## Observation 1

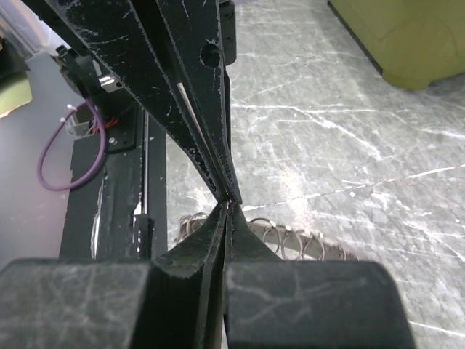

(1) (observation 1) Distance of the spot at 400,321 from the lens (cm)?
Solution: 3.0 cm
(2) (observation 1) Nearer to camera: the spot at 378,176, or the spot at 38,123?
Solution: The spot at 378,176
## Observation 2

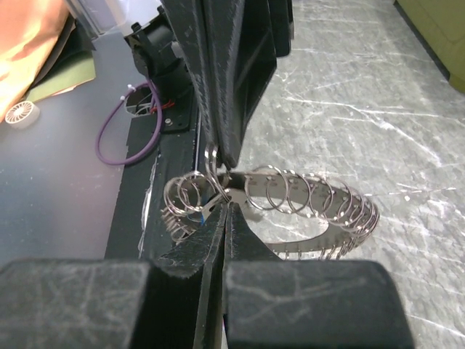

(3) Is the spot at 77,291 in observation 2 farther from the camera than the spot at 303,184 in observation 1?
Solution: Nope
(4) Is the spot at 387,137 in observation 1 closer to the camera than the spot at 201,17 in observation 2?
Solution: Nope
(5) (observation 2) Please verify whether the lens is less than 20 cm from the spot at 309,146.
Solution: Nope
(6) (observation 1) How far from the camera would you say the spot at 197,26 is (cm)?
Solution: 10.0 cm
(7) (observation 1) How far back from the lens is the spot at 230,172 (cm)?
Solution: 14.2 cm
